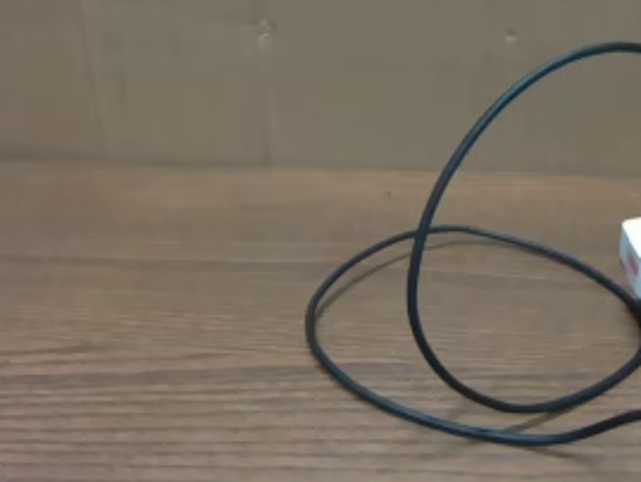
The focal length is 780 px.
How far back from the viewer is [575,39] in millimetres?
556

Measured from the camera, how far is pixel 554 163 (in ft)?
1.987

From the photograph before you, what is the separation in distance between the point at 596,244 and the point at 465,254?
3.54 inches

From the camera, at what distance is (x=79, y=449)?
0.374 metres

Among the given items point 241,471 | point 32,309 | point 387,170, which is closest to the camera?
point 241,471

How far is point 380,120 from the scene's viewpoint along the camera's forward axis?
0.618m

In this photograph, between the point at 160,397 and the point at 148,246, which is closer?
the point at 160,397

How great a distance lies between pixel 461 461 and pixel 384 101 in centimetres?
33.4

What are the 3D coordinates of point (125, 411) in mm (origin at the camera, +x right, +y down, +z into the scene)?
(-95, 84, 396)

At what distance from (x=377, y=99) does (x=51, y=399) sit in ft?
1.092

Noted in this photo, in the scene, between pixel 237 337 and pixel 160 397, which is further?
pixel 237 337

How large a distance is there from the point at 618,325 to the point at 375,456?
0.167 metres

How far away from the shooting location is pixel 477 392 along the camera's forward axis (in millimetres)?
377

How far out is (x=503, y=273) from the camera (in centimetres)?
48.4

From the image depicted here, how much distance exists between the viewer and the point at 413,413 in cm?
37.4

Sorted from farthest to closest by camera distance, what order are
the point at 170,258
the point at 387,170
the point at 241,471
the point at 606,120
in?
the point at 387,170 > the point at 606,120 > the point at 170,258 > the point at 241,471

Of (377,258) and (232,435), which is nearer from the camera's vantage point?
(232,435)

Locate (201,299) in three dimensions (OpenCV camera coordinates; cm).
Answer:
(-7.1, 3.5, 48.1)

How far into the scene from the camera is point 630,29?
1.787 ft

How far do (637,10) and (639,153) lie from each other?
113 mm

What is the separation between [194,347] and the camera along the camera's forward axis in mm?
437

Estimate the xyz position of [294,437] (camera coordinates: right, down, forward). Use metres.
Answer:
(-0.011, 0.092, 0.371)

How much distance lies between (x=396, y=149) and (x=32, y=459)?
1.199 ft
